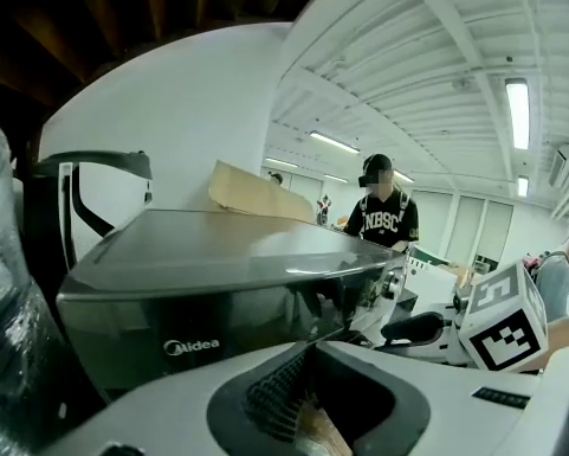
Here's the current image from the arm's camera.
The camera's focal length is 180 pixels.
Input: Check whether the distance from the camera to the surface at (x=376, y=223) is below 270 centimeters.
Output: yep
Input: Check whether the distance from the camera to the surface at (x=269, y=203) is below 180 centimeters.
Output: yep
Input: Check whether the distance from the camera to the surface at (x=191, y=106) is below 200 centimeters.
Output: yep
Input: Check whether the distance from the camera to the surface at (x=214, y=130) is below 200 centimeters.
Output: yep
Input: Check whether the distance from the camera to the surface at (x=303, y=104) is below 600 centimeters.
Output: yep
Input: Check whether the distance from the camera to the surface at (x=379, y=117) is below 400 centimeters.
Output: yep
